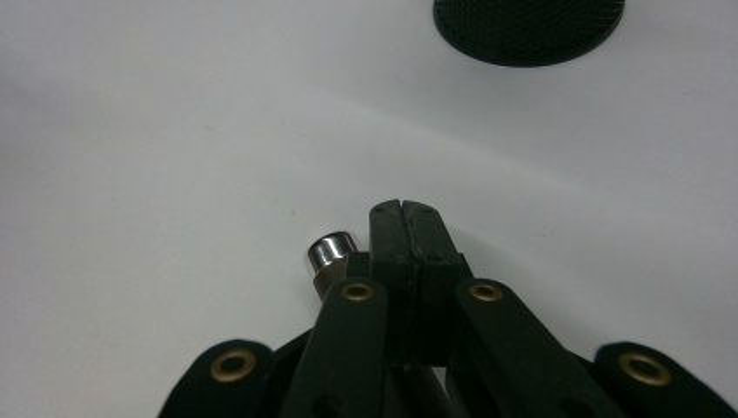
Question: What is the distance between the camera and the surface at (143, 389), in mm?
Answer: 122 mm

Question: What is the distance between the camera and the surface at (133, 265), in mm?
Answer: 145 mm

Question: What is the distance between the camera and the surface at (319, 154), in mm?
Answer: 156 mm

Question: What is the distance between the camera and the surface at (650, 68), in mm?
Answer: 149 mm

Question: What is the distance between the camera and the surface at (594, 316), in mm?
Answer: 110 mm

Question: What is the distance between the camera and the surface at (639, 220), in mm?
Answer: 121 mm

